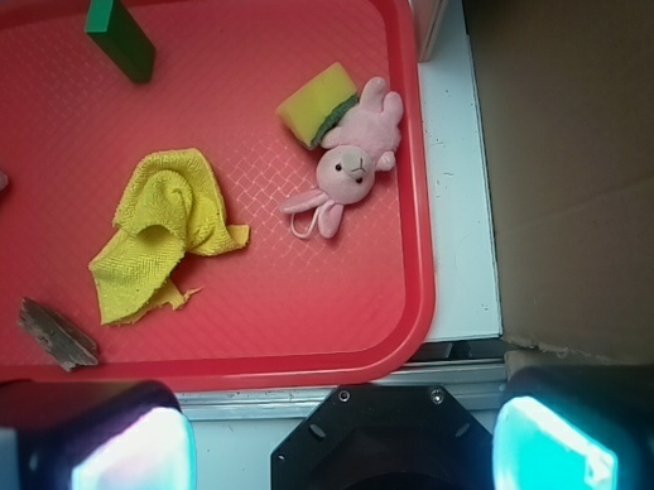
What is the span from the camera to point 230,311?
0.970ft

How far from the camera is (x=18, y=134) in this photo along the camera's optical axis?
31.5 cm

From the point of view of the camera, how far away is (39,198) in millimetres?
309

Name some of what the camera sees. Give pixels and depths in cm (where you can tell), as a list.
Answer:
- cardboard wall (616, 138)
- tray (326, 325): 29.7 cm

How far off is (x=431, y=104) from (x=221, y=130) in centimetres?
15.9

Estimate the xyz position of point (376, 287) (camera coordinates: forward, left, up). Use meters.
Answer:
(0.300, -0.036, -0.030)

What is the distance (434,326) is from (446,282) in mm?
33

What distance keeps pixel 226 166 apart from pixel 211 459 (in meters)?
0.21

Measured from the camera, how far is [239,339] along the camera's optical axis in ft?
0.96

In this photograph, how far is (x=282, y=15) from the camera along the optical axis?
0.32 meters

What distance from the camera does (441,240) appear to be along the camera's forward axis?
305 mm

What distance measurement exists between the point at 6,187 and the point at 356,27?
0.977 ft

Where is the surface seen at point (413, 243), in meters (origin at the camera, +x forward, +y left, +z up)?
(0.294, -0.061, 0.001)

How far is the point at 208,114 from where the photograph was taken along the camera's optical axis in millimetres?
312

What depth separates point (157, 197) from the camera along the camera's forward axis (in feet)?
0.93
